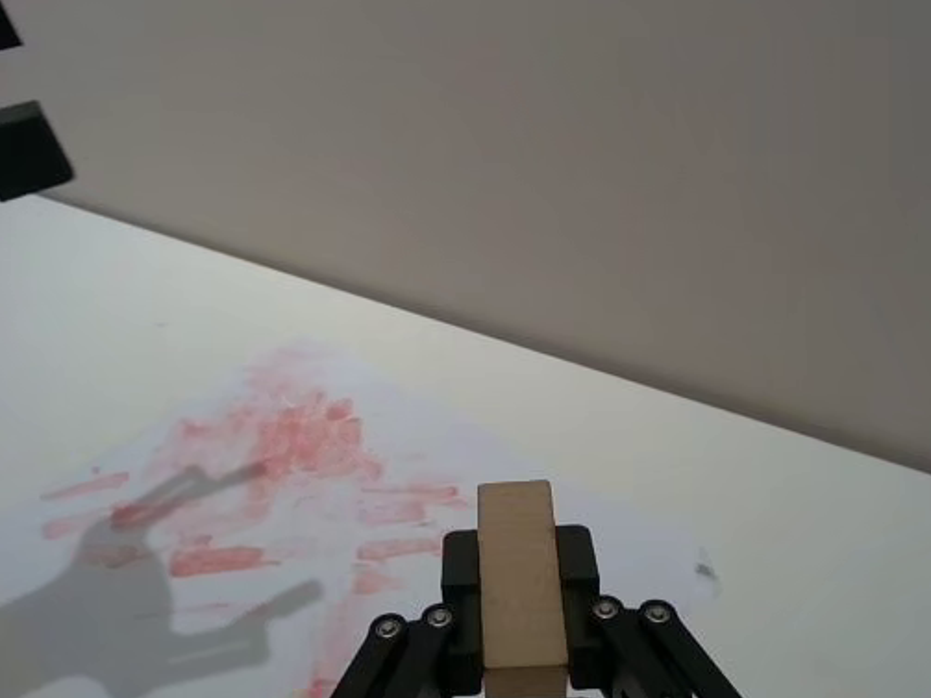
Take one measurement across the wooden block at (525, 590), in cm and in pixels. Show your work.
Real size ≈ 1.6 cm
Edges: (482, 593), (560, 589)
Apparent size = √((560 − 482)² + (593 − 589)²) = 78 px
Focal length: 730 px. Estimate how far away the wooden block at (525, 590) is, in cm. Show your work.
Depth = focal length × real size ÷ apparent size = 730 × 1.6 ÷ 78 = 15.0 cm
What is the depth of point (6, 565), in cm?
32.4
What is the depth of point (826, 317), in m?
0.358
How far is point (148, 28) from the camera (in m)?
0.486
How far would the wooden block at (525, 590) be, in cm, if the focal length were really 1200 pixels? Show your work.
Depth = focal length × real size ÷ apparent size = 1200 × 1.6 ÷ 78 = 24.6 cm
